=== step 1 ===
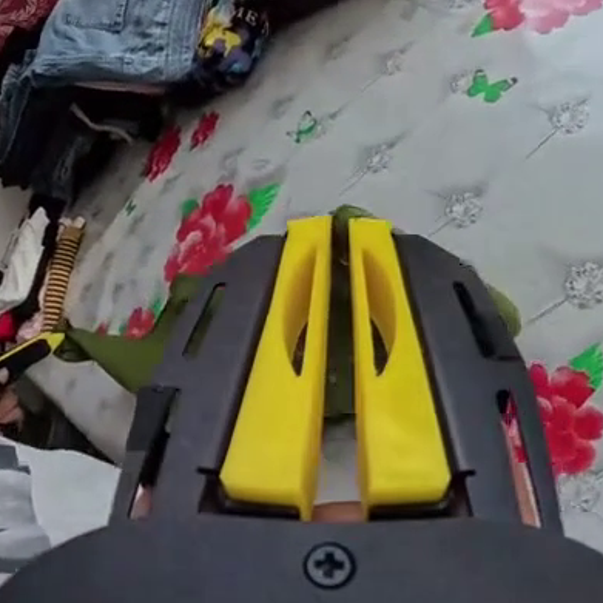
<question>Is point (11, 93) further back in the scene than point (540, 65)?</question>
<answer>yes</answer>
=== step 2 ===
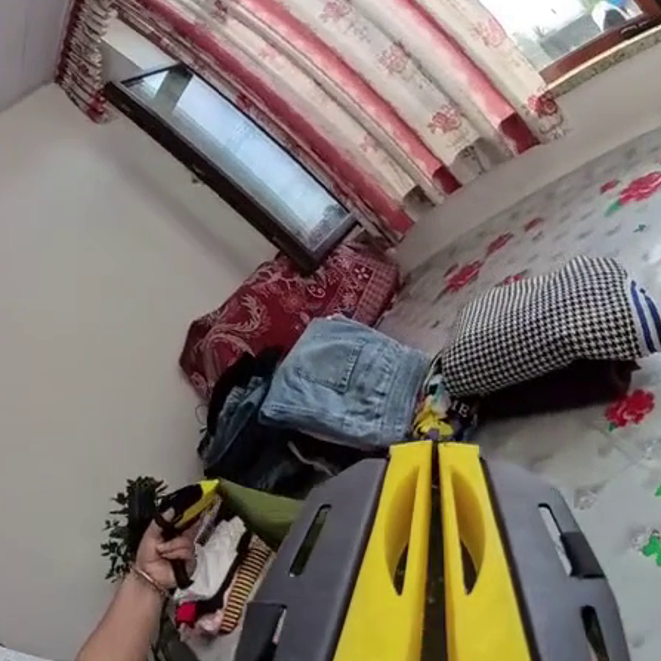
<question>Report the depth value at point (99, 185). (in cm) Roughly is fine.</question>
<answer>~229 centimeters</answer>
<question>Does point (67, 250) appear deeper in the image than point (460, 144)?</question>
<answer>yes</answer>
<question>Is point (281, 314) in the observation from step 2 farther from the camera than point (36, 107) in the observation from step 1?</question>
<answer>yes</answer>
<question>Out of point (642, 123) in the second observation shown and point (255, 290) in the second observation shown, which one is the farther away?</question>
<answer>point (255, 290) in the second observation shown</answer>
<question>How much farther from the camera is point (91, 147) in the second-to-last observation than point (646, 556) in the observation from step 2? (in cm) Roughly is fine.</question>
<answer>77 centimeters</answer>
